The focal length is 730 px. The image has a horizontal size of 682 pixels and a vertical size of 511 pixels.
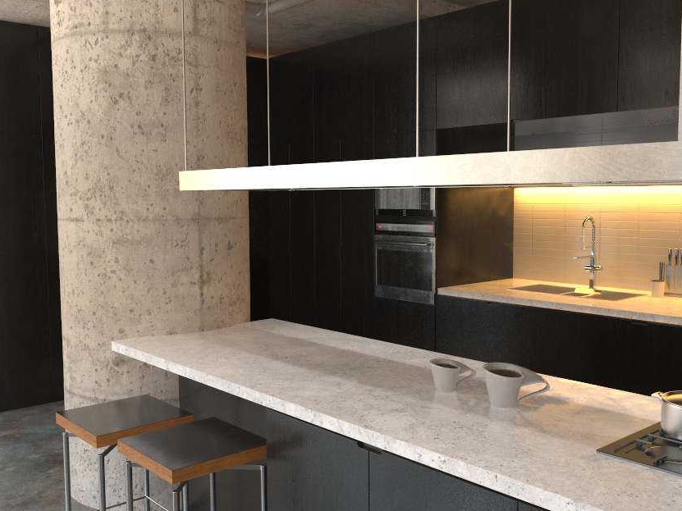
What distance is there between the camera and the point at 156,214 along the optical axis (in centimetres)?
373

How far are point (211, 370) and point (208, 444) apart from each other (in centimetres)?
31

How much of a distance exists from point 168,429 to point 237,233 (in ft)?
4.41

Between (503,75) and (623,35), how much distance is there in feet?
2.88

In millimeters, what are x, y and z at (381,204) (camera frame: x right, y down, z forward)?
(334, -423, 6054)

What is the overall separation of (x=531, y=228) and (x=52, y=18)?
4.02 m

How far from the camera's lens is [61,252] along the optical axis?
396cm

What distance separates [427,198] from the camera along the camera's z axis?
5661 millimetres

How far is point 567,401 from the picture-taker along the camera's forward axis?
8.34ft

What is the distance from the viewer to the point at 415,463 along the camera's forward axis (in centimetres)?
210

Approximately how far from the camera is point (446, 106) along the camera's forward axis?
5.46 metres

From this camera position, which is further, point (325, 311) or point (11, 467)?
point (325, 311)

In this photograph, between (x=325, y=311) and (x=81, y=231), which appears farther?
(x=325, y=311)

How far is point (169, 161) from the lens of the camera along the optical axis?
147 inches

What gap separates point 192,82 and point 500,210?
127 inches

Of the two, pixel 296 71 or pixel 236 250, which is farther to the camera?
pixel 296 71

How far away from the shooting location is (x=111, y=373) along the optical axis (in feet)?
12.5

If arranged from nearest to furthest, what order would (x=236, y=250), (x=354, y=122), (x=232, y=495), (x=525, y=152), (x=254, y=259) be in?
(x=525, y=152)
(x=232, y=495)
(x=236, y=250)
(x=354, y=122)
(x=254, y=259)

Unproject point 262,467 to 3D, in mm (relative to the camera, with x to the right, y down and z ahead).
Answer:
(-312, 841, 2877)

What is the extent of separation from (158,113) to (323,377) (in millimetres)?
1692

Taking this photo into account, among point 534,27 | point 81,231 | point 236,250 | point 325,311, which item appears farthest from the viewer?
point 325,311

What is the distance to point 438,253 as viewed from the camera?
566 cm

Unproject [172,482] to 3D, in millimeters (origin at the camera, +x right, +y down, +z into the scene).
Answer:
(-600, 810, 2586)
